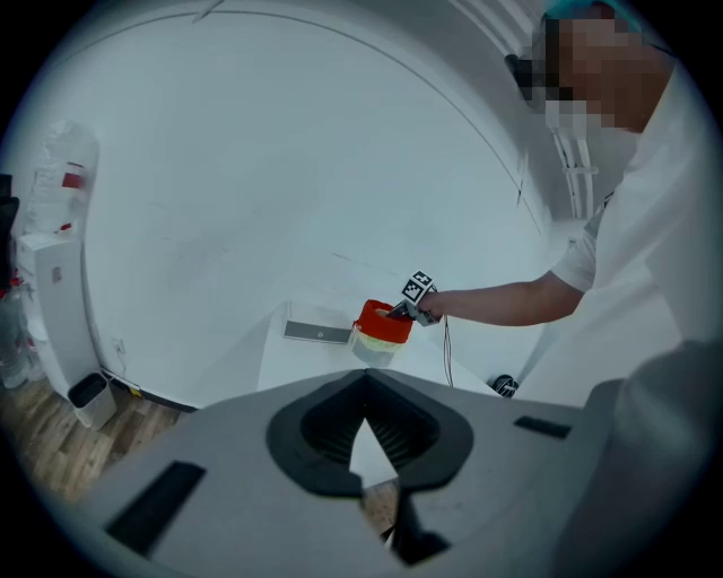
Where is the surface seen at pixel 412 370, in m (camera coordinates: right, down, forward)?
(0.181, 0.309, 0.587)

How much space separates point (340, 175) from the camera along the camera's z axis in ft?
1.857

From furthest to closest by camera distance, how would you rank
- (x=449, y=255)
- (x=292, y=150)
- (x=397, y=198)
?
(x=449, y=255) → (x=397, y=198) → (x=292, y=150)

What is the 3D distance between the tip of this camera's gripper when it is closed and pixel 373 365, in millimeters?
449

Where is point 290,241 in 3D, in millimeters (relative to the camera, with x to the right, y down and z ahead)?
(-263, -170, 571)

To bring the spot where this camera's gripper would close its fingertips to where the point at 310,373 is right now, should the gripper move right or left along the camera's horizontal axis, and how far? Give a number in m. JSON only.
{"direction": "left", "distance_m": 0.151}

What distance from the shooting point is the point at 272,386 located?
320 millimetres

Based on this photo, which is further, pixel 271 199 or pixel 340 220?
pixel 340 220

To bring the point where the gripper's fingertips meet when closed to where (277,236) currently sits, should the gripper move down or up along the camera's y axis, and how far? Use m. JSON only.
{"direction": "up", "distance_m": 0.236}

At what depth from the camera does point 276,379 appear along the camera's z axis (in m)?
0.343

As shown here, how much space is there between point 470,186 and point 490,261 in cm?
53.6

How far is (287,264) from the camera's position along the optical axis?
588 mm

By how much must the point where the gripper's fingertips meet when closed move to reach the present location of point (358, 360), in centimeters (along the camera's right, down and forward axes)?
(-2.7, 18.3, 41.9)

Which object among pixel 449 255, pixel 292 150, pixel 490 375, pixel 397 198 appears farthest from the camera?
pixel 490 375

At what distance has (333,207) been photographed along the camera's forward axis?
0.592m

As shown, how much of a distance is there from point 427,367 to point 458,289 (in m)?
0.549

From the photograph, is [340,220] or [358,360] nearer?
[358,360]

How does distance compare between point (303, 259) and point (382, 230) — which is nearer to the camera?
point (303, 259)

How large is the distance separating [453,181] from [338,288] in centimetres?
80.5

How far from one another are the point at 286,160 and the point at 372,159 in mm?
328

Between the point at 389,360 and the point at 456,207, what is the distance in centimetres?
83.4

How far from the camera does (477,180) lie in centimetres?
80.1

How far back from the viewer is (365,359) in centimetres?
51.8

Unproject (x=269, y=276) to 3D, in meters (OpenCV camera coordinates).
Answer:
(-0.346, -0.045, 0.574)

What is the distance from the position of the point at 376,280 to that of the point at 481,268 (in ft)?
2.565

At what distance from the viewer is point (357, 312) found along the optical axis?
753mm

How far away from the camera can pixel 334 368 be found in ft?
1.529
